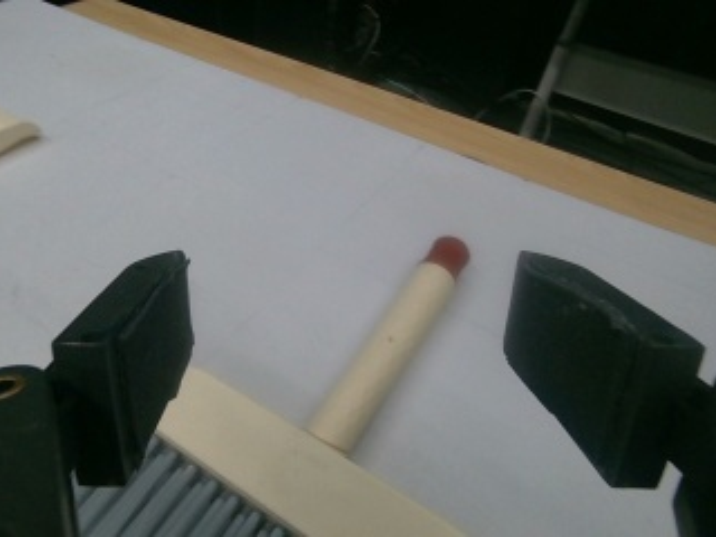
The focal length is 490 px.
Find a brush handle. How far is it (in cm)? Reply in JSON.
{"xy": [338, 424], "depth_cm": 19.7}
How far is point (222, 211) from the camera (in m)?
0.308
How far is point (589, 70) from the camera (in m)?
1.392
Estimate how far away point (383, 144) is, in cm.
37.4
